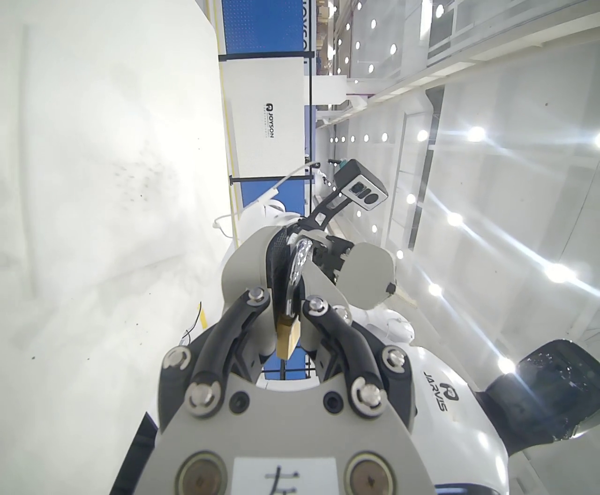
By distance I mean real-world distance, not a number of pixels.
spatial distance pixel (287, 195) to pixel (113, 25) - 10 ft.
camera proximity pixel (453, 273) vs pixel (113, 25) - Pixel (113, 25).
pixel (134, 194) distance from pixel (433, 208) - 19 ft.
